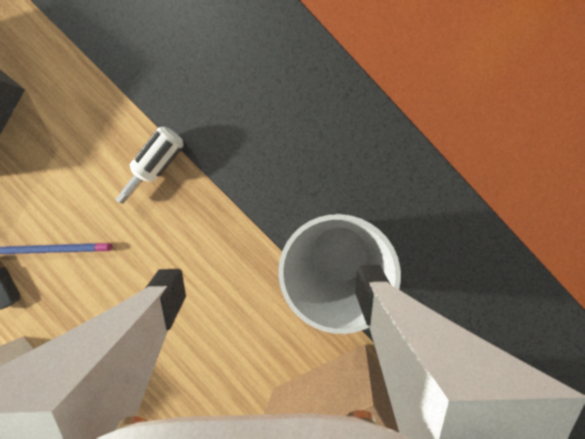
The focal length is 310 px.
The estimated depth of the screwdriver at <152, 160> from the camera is 265 mm.
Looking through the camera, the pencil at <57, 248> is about 306 mm away.
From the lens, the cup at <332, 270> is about 265 mm away.
